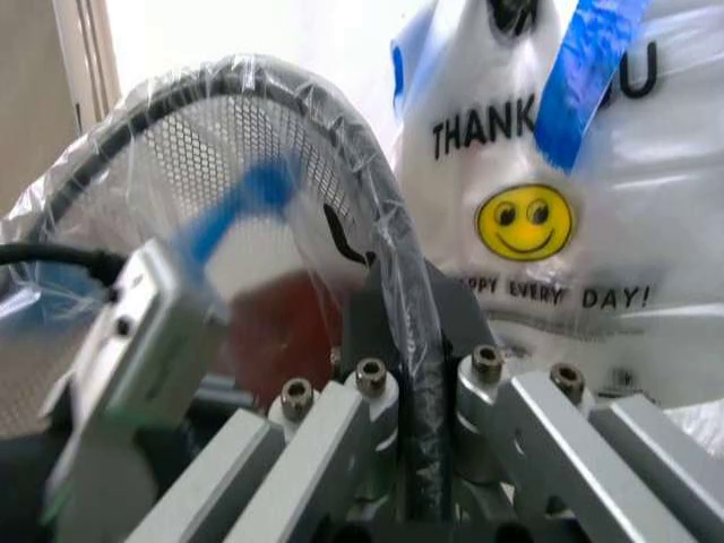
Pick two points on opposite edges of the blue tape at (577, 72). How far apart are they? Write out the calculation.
Actual span ≈ 4.6 cm
Edges: (554, 62), (607, 86)
Span in the image = sqrt((607 - 554)^2 + (86 - 62)^2) = 58 px
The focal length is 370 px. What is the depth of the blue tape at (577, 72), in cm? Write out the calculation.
Distance = focal length * actual span / span in the image = 370 * 4.6 / 58 = 29.3 cm
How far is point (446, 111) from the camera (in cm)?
39.7
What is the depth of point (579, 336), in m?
0.347
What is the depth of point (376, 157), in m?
0.111
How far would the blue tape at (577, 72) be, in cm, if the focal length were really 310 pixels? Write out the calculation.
Distance = focal length * actual span / span in the image = 310 * 4.6 / 58 = 24.6 cm
